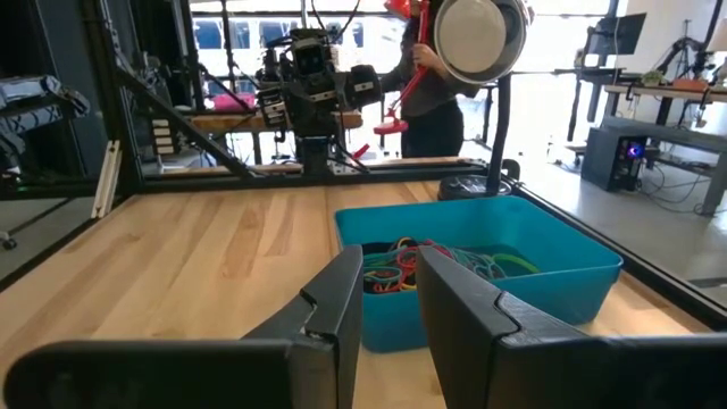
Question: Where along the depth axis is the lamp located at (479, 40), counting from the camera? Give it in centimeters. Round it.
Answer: 49

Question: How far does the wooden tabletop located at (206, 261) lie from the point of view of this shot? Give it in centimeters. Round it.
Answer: 48

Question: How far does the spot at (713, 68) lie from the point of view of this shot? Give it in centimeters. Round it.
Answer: 291

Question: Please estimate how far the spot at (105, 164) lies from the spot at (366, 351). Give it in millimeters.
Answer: 612

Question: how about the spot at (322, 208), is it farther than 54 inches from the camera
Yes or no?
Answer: no

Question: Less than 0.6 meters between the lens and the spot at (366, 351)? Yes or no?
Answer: yes

